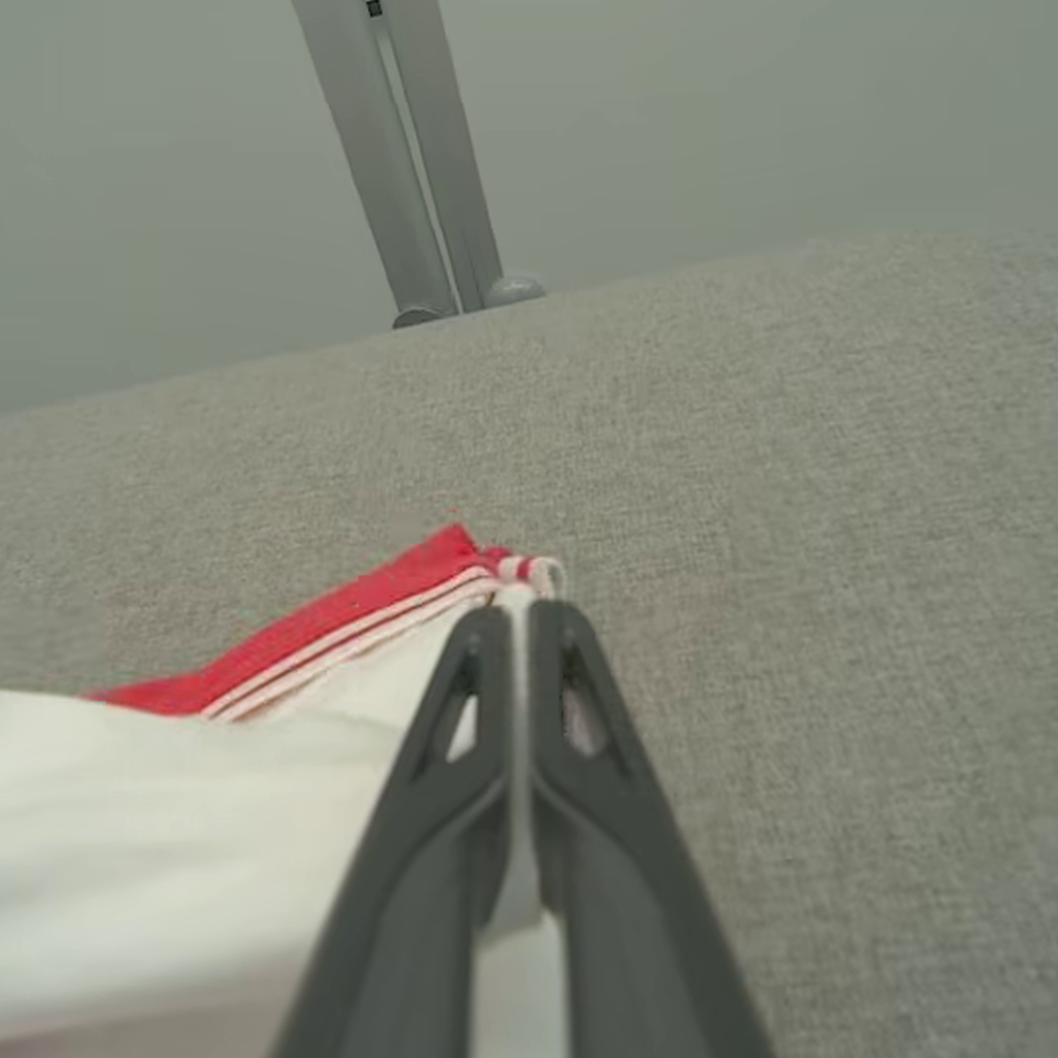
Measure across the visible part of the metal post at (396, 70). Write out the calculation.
Physical size ≈ 7.5 cm
Endpoints: (323, 94), (449, 54)
Apparent size = √((449 − 323)² + (94 − 54)²) = 132 px
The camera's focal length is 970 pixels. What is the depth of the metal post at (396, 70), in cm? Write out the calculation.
Depth = focal length × physical size / apparent size = 970 × 7.5 / 132 = 55.1 cm
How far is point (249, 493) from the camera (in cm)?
26.2
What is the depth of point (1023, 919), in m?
0.134
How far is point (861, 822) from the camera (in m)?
0.149
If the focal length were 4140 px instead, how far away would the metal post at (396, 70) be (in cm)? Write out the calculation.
Depth = focal length × physical size / apparent size = 4140 × 7.5 / 132 = 235.2 cm
